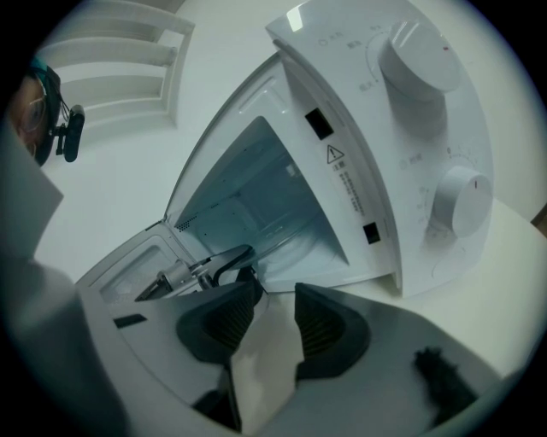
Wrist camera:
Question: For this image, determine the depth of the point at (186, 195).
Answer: 169 millimeters.

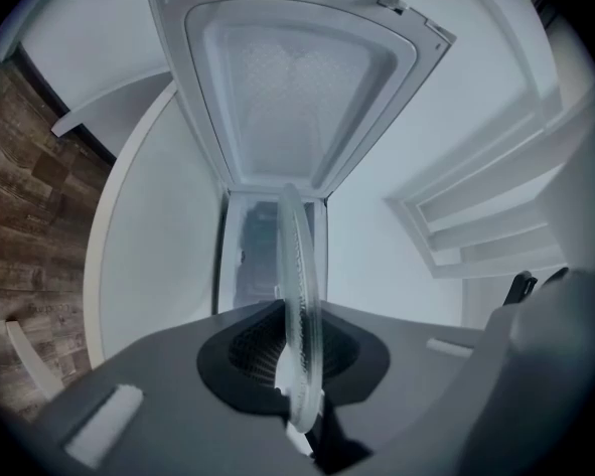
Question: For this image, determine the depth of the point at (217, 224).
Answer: 314 millimeters.

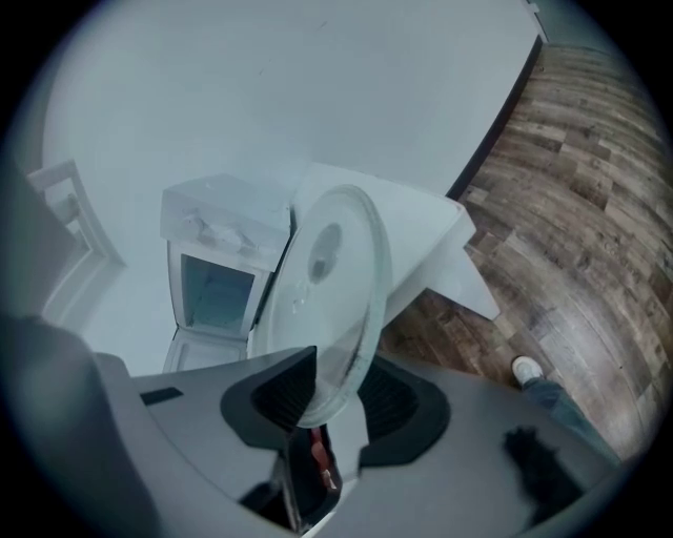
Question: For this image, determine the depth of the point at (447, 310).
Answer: 677 millimeters.

